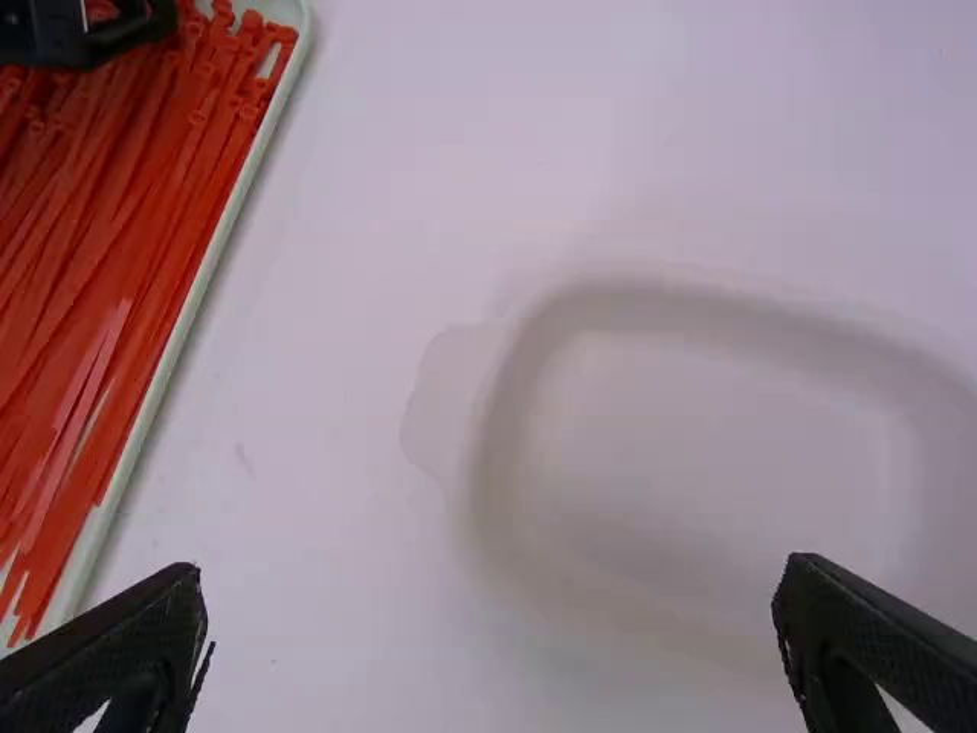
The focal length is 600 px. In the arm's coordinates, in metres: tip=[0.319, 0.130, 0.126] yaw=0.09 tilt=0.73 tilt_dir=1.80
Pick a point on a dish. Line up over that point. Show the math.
Dish: pixel (687, 458)
Spot straight below the gripper: (544, 560)
Offset right in the image ≈ 0.062 m
Offset up in the image ≈ 0.041 m
Image right, in the arm's axes = (cos(yaw), sin(yaw)) = (cos(0.09), sin(0.09)) = (0.996, 0.090)
Image up, in the arm's axes = (-sin(yaw), cos(yaw)) = (-0.090, 0.996)
Move = offset right · image right + offset up · image up = 0.062 · (0.996, 0.090) + 0.041 · (-0.090, 0.996) = (0.058, 0.046) m
Target = tip + move = (0.319, 0.130) + (0.058, 0.046) = (0.377, 0.176) m
Distance to move = √(0.058² + 0.046²) = 0.074 m
Already lined up (within 0.02 m)? 0.074 ≥ 0.02, so no
